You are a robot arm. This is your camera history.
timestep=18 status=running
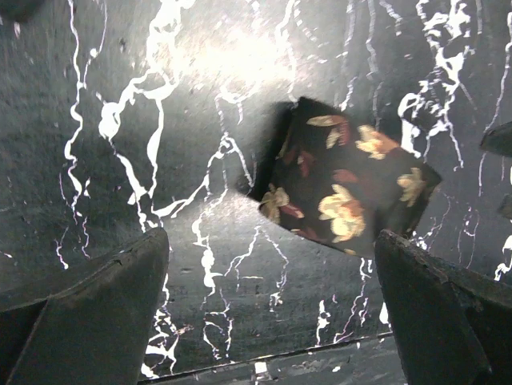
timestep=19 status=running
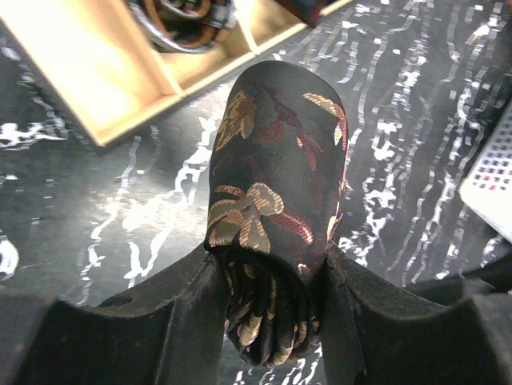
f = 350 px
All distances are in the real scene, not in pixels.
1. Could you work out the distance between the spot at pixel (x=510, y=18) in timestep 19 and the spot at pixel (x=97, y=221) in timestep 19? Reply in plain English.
The vector from the spot at pixel (x=510, y=18) in timestep 19 to the spot at pixel (x=97, y=221) in timestep 19 has a length of 0.497m.
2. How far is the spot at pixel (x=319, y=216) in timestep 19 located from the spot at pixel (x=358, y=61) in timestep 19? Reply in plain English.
A straight line from the spot at pixel (x=319, y=216) in timestep 19 to the spot at pixel (x=358, y=61) in timestep 19 would be 0.260m long.
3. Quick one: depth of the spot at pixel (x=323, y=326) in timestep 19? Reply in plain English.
From the lens, the spot at pixel (x=323, y=326) in timestep 19 is about 0.102m away.
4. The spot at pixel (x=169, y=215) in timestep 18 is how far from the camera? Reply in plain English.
The spot at pixel (x=169, y=215) in timestep 18 is at a depth of 0.234m.
